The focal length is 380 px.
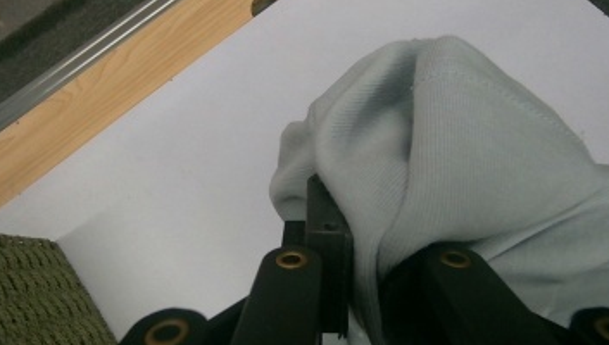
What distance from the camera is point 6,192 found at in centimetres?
42.5

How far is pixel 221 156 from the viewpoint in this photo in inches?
15.26

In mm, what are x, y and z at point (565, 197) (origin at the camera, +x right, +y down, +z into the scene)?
(63, 6, 89)

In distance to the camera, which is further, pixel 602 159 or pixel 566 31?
pixel 566 31

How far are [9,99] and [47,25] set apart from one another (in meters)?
0.26

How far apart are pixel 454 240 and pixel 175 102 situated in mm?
378

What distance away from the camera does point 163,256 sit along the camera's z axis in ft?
1.21

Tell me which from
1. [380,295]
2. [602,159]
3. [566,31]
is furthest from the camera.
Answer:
[566,31]

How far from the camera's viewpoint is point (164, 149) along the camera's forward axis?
0.40 m

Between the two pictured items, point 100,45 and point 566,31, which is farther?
point 100,45

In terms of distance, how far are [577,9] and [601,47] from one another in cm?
4.8

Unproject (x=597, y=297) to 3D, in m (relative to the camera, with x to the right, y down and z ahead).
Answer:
(0.075, 0.032, 0.093)

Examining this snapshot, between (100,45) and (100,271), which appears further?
(100,45)

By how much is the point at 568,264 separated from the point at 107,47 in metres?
1.31

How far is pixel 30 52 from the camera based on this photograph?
1.17 meters

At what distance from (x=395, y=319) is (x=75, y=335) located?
0.33 meters

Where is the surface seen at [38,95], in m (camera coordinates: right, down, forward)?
(-0.797, -0.230, 1.133)

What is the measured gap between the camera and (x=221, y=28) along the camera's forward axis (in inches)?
17.68

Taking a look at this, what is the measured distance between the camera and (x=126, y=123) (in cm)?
40.8

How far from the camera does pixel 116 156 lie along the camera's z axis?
401 mm

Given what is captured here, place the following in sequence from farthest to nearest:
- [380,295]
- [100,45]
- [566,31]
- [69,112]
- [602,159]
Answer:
[100,45] → [69,112] → [566,31] → [602,159] → [380,295]

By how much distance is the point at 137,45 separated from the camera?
0.46 metres

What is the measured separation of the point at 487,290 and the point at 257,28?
16.02 inches
